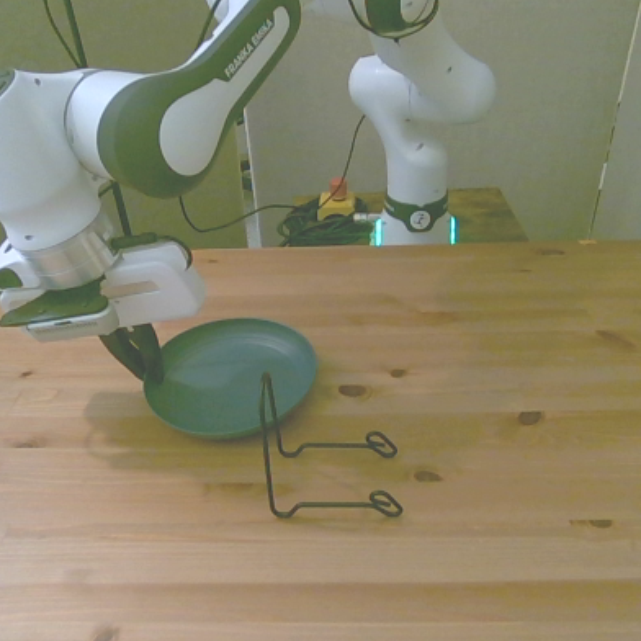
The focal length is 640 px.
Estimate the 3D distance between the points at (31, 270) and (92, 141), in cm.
13.6
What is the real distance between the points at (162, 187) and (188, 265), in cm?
11.5
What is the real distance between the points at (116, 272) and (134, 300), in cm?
3.7
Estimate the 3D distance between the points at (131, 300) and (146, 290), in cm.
2.1
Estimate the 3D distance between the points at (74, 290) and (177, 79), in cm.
22.3
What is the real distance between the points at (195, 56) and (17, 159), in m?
0.168
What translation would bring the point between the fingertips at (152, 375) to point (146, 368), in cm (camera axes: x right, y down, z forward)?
-0.1, -1.0, -2.4
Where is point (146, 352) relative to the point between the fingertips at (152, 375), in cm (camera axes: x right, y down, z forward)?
0.4, -3.0, -4.3
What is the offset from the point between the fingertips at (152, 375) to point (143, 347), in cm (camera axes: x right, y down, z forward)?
0.2, -3.6, -4.8
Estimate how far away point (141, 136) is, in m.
0.493
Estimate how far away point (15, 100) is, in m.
0.493
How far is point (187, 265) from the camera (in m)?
0.619
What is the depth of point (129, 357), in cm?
69.0
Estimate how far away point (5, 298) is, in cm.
62.1
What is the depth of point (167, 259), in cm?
59.4
